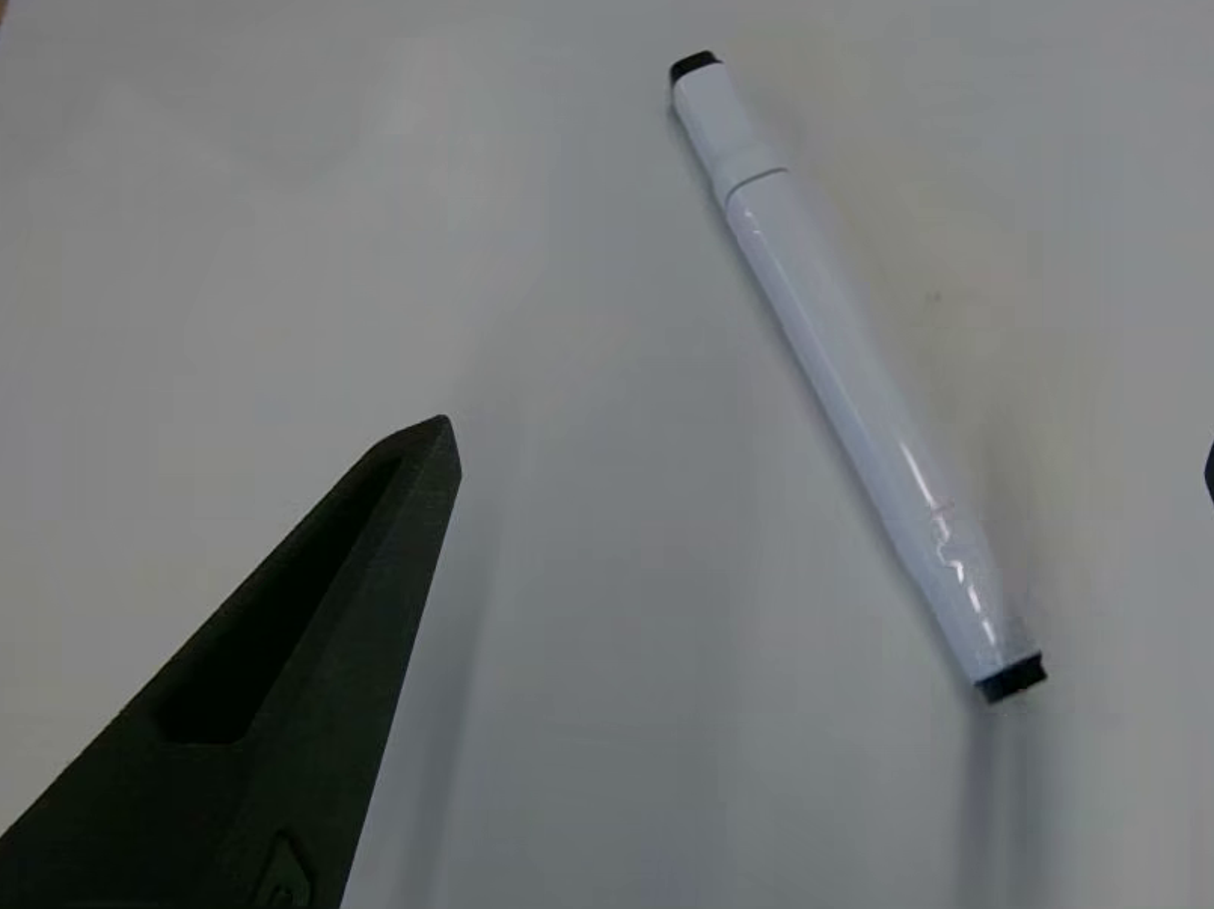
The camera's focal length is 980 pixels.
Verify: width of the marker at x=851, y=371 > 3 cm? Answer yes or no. no
